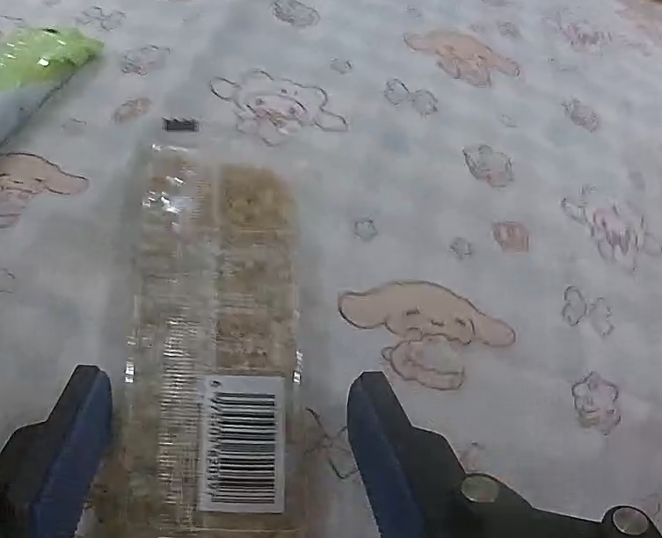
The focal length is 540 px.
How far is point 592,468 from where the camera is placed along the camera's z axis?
135 millimetres

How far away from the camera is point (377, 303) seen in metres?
0.148

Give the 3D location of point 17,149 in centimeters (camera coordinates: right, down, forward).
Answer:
(-10.0, -3.9, 15.0)

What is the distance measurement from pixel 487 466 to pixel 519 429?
14 millimetres

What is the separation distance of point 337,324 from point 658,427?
0.111 metres

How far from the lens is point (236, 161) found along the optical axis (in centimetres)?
16.3

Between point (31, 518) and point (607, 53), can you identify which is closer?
point (31, 518)

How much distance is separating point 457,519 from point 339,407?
6.0cm

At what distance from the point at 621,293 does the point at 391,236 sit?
8.6 centimetres

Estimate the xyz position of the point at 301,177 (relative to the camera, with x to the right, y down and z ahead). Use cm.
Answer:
(-0.9, -2.8, 16.5)

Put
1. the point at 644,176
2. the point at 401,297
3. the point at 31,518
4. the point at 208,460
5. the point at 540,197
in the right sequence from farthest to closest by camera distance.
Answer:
the point at 644,176 → the point at 540,197 → the point at 401,297 → the point at 208,460 → the point at 31,518

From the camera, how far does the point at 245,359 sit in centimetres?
12.6

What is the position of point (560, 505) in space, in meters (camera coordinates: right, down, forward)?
(0.065, 0.063, 0.129)

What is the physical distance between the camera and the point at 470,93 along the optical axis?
0.669 feet

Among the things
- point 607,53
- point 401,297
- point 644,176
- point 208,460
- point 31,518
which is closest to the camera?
point 31,518

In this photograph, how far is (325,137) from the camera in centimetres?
17.6

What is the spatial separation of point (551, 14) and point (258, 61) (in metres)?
0.176

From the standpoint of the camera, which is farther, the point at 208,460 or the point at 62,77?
the point at 62,77

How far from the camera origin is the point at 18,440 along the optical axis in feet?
0.265

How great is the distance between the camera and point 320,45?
0.201 meters

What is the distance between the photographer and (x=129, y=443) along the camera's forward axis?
4.37 inches

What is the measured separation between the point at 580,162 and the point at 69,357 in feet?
0.631

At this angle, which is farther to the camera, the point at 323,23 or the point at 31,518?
the point at 323,23
